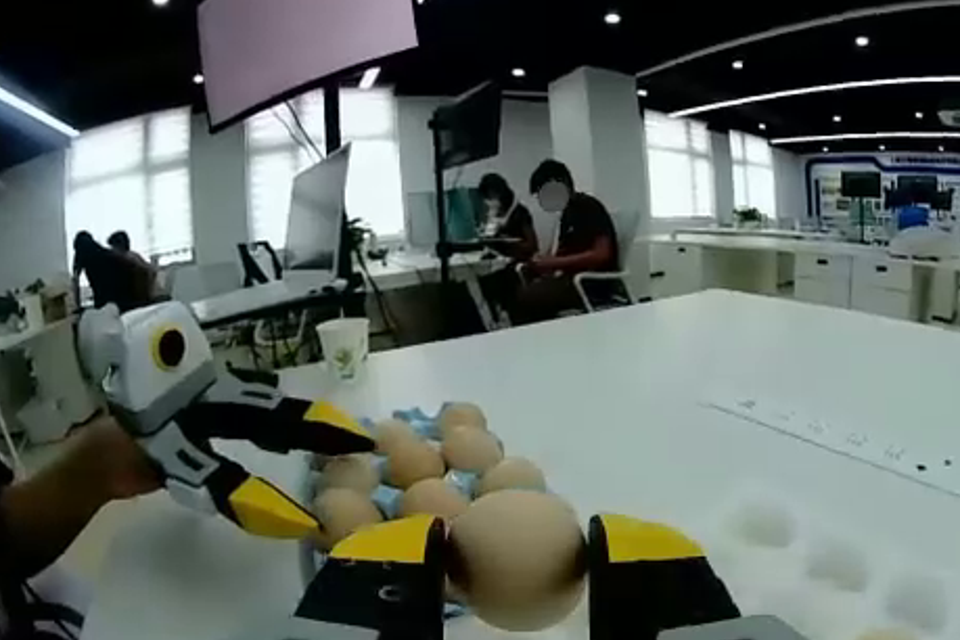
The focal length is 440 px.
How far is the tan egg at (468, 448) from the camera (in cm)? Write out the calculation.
Actual size ≈ 4.0 cm
Edges: (442, 444), (500, 453)
Size in pixels = sqrt((500 - 442)^2 + (453 - 444)^2) = 59 px
Distance = focal length * actual size / size in pixels = 440 * 4.0 / 59 = 29.8 cm
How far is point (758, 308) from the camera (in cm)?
84.0
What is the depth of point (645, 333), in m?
0.725
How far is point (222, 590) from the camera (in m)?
0.187
